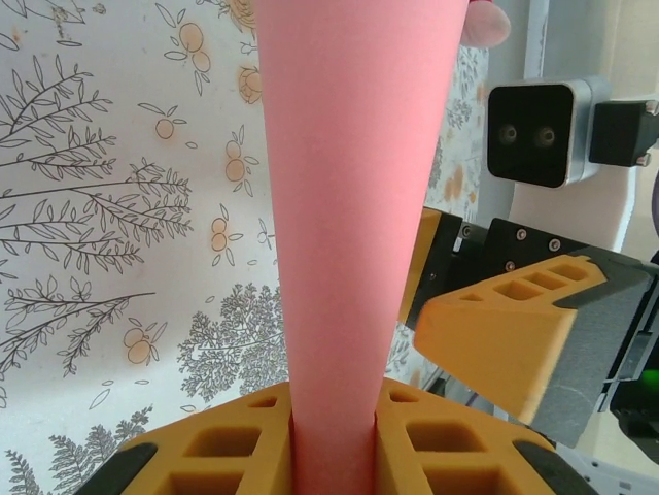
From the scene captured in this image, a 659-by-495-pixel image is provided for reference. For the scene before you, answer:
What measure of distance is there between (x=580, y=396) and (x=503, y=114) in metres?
0.12

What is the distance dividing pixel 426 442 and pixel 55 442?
0.483 ft

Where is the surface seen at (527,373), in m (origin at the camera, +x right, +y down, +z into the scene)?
(0.054, 0.034, 0.107)

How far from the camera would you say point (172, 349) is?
7.28 inches

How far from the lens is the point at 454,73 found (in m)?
0.47

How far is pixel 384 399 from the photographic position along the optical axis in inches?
3.10

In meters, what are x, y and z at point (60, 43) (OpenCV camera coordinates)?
(-0.087, -0.067, 0.132)

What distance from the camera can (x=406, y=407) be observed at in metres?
0.07

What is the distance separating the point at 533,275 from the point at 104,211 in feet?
0.50

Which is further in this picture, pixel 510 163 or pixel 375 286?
pixel 510 163

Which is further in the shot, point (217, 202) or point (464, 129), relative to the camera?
point (464, 129)

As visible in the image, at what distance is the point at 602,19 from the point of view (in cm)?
59.1

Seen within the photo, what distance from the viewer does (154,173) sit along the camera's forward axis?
0.548 feet

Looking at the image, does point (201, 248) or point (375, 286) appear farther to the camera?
point (201, 248)

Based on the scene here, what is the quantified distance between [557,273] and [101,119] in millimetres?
169

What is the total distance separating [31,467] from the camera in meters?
0.14

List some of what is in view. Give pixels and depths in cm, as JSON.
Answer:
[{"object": "sheet", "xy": [350, 205], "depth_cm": 5.7}]

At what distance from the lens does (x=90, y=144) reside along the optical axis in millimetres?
144
